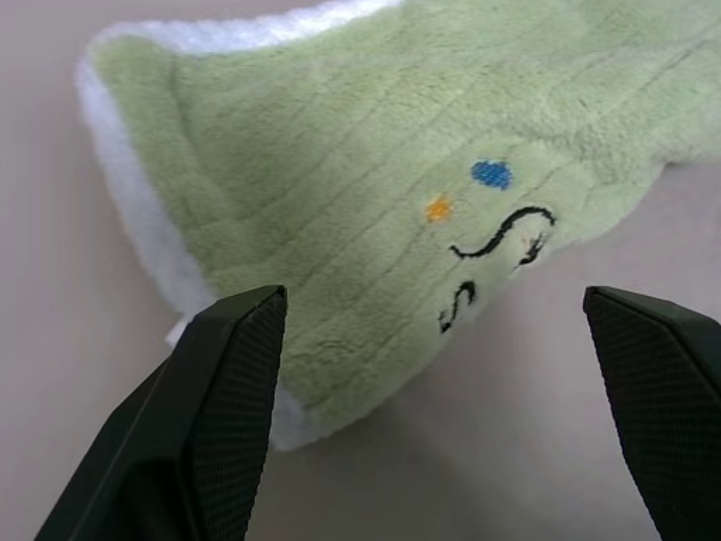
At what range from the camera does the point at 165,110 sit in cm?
13.8

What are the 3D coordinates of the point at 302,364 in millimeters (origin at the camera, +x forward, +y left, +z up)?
(116, 12, -19)

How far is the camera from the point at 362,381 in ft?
0.393

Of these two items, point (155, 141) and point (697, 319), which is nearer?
point (697, 319)

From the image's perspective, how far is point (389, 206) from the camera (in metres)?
0.135

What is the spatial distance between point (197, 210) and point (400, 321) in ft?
0.173

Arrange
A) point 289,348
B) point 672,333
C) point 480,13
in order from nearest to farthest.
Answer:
point 672,333 < point 289,348 < point 480,13

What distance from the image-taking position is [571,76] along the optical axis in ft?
0.499

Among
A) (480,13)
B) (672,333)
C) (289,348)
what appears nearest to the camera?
(672,333)

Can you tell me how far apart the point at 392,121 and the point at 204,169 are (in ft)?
0.161

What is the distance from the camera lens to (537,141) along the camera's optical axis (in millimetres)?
147

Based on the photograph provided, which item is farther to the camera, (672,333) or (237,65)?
(237,65)

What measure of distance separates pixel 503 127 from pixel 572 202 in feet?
0.089

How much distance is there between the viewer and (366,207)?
0.135m

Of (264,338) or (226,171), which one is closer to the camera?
(264,338)

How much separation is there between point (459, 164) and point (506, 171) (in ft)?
0.041

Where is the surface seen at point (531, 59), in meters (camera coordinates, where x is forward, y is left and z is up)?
(0.157, -0.049, 0.061)

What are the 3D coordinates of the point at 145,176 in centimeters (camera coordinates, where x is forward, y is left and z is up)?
(12.9, 5.0, 2.2)

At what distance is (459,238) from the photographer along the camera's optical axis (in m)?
0.135

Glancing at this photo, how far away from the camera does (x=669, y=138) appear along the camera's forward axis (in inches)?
5.93

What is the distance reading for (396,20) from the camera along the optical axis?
6.46 inches

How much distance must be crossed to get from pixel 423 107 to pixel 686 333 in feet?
0.309

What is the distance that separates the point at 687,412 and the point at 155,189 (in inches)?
4.44
